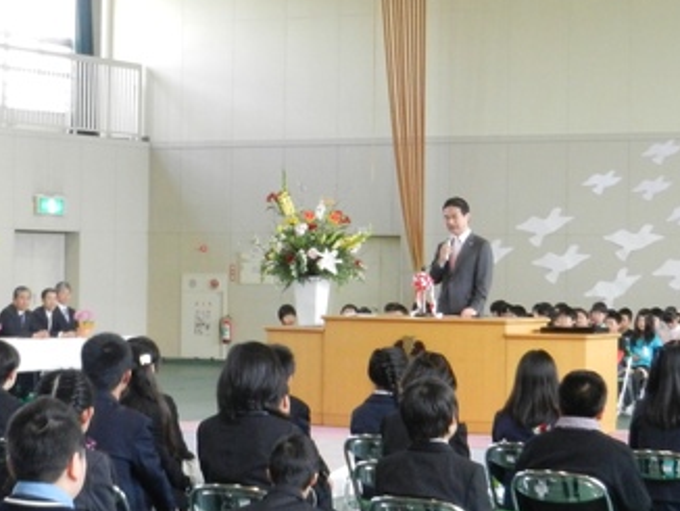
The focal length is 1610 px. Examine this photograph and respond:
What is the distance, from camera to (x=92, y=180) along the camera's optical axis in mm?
22843

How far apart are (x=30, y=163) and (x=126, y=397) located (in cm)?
1572

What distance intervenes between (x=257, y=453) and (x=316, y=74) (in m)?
16.7

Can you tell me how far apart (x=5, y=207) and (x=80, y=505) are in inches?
658

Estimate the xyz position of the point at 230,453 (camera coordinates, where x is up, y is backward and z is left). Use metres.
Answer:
(-0.74, -6.02, 0.41)

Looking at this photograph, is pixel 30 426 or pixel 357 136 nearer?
pixel 30 426

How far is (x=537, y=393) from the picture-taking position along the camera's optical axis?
7.01 m

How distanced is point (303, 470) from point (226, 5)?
18578 millimetres

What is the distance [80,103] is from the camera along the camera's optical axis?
22.9 meters

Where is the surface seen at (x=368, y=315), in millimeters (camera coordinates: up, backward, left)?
(-469, -12460, -218)

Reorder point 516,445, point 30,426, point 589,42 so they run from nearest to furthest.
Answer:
1. point 30,426
2. point 516,445
3. point 589,42

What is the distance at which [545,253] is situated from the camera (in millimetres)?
20571

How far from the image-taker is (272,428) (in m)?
5.99

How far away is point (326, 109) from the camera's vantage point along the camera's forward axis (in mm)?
22233

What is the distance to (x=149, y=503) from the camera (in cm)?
615

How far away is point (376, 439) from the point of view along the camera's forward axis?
7.32m

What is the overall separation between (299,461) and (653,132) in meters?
15.5

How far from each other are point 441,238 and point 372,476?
14.7 m

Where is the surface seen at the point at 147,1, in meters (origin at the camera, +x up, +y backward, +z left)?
(3.75, -23.72, 2.85)

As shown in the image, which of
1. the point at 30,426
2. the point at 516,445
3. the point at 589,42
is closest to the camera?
the point at 30,426

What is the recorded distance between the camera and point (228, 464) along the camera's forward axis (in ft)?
19.8
